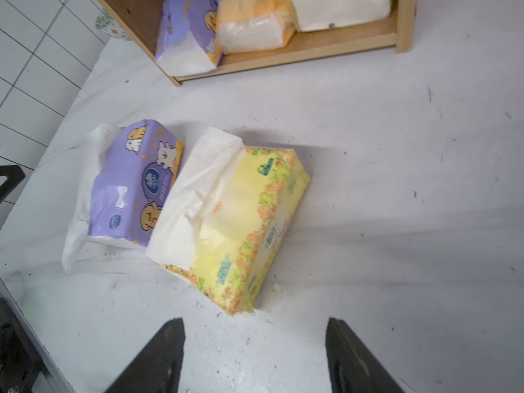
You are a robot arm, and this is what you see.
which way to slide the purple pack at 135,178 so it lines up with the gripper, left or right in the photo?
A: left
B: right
B
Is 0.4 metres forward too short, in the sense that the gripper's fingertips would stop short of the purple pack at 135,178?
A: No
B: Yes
A
